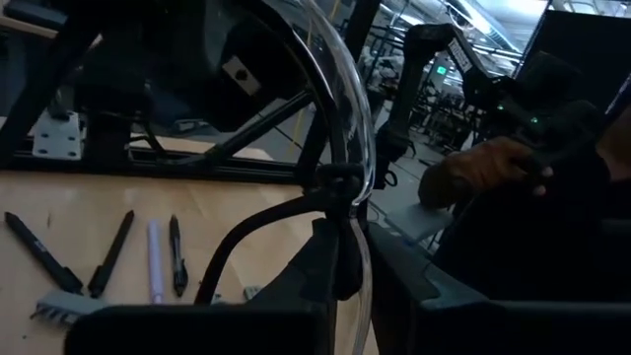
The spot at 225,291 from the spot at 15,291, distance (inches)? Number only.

6.8

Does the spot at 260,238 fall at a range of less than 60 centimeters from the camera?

yes

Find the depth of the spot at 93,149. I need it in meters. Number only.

0.442

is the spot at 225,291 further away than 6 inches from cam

yes

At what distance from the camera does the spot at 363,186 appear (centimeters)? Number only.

9.6

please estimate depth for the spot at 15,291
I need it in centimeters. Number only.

25.9

